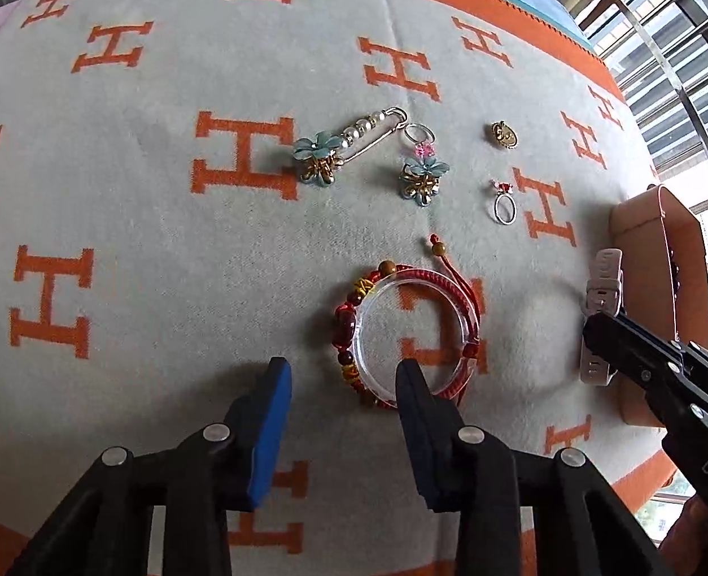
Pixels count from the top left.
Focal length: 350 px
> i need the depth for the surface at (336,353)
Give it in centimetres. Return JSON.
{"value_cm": 13.5}
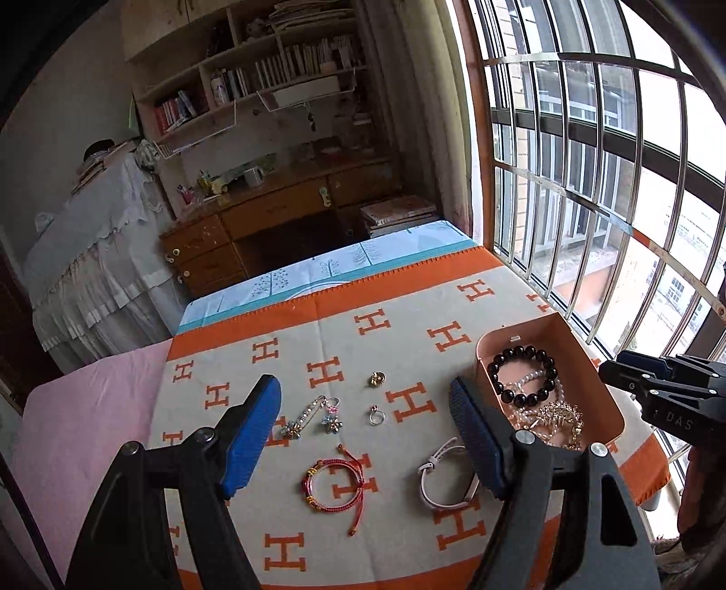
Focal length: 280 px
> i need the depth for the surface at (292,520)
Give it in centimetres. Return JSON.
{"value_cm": 22.1}
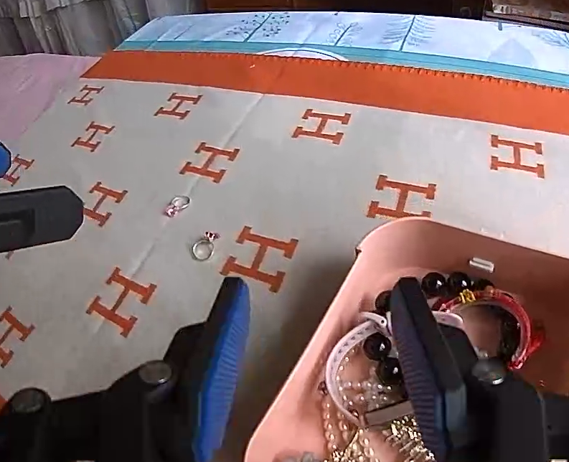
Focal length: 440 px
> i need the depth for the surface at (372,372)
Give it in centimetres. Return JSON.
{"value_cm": 23.3}
